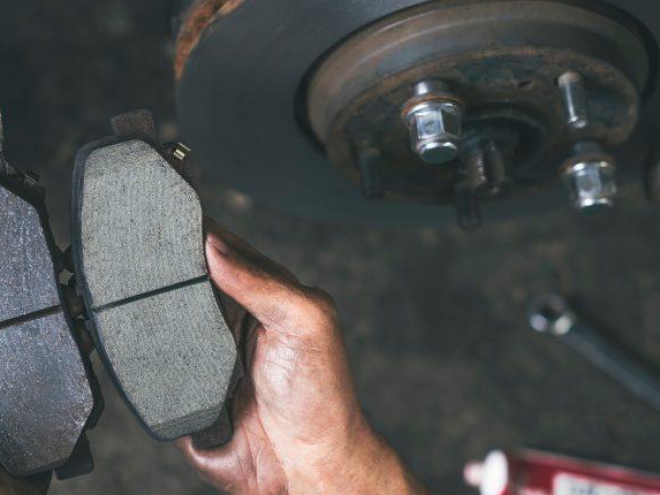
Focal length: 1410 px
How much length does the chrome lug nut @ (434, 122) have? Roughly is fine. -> About 0.04 metres, I think.
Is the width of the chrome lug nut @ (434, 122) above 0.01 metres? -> yes
